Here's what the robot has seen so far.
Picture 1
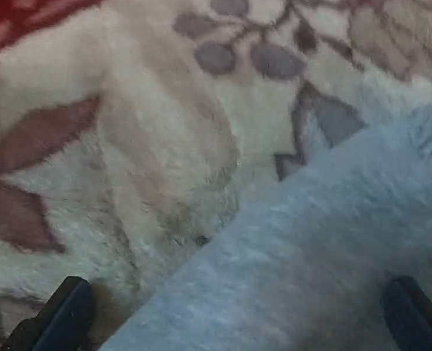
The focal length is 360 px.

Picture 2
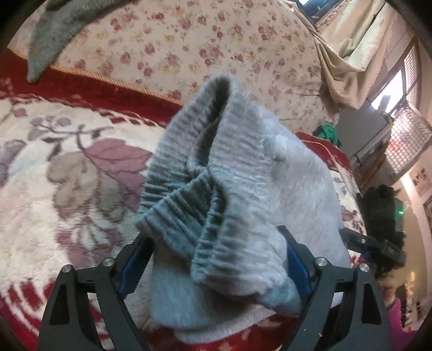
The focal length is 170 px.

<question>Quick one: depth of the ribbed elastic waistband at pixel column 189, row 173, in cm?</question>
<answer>10</answer>
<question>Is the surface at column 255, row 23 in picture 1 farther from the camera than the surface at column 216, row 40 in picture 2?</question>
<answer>No.</answer>
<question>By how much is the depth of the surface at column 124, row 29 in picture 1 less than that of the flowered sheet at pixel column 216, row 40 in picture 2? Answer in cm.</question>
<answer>15</answer>
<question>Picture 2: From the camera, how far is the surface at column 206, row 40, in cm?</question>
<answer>32</answer>
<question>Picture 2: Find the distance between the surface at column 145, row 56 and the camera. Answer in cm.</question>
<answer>28</answer>
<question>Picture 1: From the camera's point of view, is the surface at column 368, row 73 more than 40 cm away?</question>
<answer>No.</answer>
